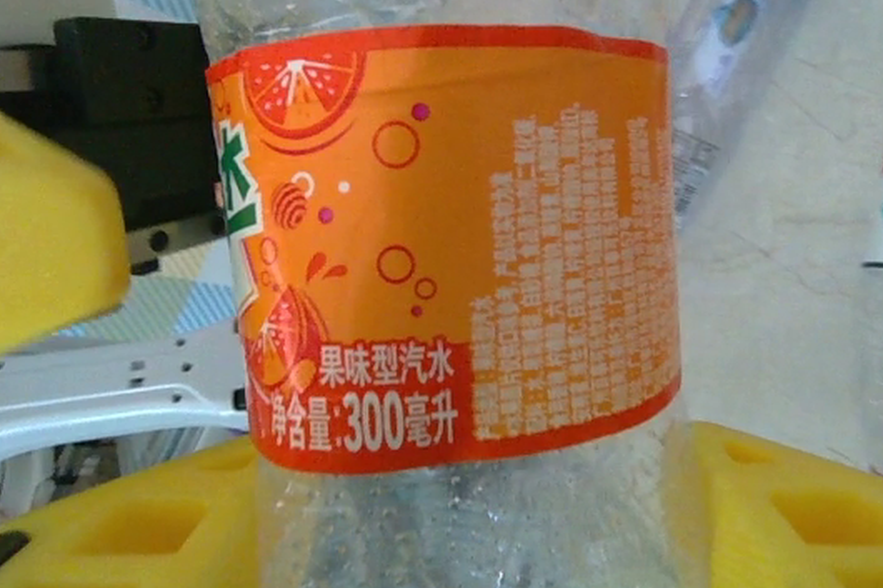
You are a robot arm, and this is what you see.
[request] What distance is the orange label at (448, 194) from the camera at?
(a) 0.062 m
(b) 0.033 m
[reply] (a) 0.062 m
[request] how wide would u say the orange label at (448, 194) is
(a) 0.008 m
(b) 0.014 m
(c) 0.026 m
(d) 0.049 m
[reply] (d) 0.049 m
